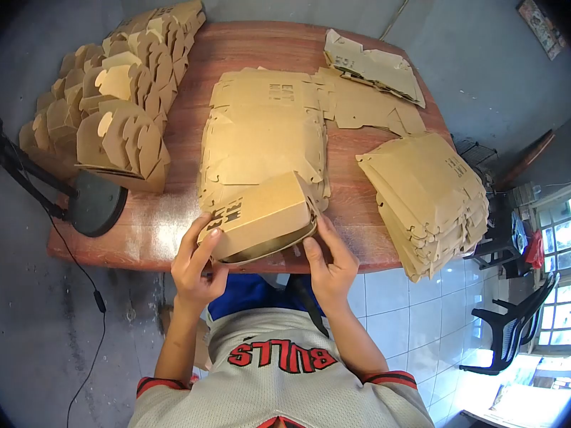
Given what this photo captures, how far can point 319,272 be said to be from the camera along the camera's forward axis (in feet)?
0.90

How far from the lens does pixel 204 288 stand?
10.47 inches

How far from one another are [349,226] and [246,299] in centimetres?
31.2

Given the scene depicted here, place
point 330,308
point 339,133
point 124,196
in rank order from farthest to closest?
point 339,133 > point 124,196 > point 330,308

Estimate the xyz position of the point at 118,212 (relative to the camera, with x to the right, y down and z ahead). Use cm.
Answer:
(-31.3, -0.6, 32.3)

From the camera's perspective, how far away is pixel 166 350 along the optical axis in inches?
10.96

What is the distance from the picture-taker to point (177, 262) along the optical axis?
0.840 feet

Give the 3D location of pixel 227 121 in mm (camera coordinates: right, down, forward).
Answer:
(-105, -168, 362)

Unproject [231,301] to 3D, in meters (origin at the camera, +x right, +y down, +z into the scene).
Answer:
(-0.134, 0.215, 0.501)

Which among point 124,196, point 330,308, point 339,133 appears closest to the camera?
point 330,308

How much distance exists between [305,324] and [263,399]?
10.89 inches

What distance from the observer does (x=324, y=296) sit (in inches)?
11.15

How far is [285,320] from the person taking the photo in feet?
1.45

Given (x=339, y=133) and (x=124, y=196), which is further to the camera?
(x=339, y=133)

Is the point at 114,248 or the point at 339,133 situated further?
the point at 339,133

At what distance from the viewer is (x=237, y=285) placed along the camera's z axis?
20.92 inches

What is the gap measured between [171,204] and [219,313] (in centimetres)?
28.8

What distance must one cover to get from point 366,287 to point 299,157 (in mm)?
943

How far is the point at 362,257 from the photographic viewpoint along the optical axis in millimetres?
369

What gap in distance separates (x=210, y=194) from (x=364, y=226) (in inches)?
10.81

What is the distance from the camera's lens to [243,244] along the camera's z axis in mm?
259

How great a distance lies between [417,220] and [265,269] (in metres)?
0.26
